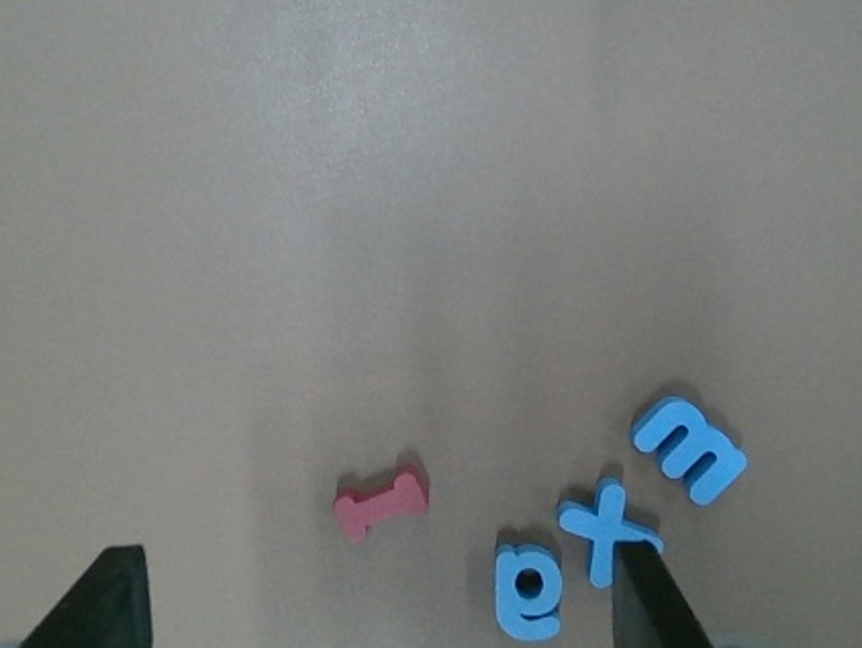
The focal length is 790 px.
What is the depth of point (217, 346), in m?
0.281
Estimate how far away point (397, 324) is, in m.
0.279
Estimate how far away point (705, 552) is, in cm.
28.6
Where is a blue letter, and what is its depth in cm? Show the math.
Pixel: (525, 604)
Edge pixels: (529, 544), (529, 640)
Size in pixels = 640 - 544 = 96 px
Physical size ≈ 3.6 cm
Distance from the camera = focal length * physical size / size in pixels = 790 * 3.6 / 96 = 29.6 cm
